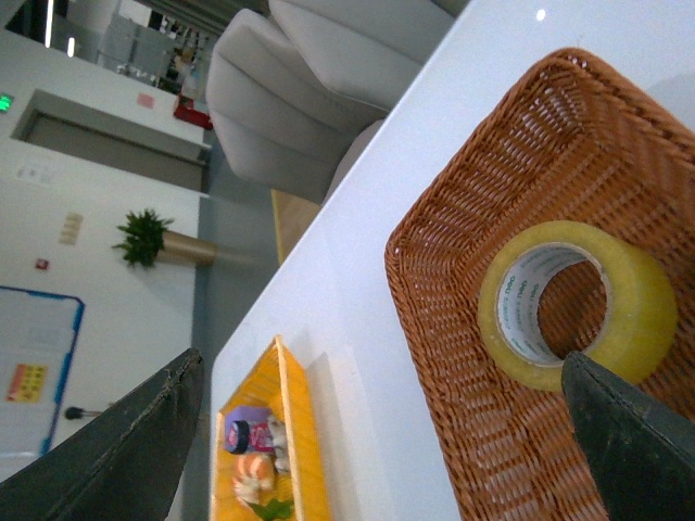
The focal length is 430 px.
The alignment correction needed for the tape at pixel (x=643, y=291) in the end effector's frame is 15.7 cm right and 6.3 cm down.
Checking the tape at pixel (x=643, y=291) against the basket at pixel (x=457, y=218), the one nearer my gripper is the tape.
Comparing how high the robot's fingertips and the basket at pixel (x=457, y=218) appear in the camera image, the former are lower.
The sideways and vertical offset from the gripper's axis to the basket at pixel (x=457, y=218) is 9.5 cm right and 9.7 cm down.
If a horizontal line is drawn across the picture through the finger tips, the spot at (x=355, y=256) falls above it.
